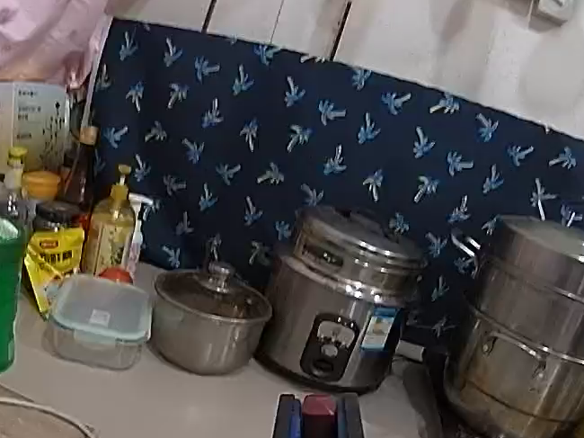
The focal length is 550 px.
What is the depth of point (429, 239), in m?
1.09
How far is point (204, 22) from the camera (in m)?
1.12
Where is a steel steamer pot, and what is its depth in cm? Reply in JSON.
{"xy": [558, 304], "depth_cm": 72.5}
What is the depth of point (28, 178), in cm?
90.7
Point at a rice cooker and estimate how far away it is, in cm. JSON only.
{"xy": [343, 284], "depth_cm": 83.9}
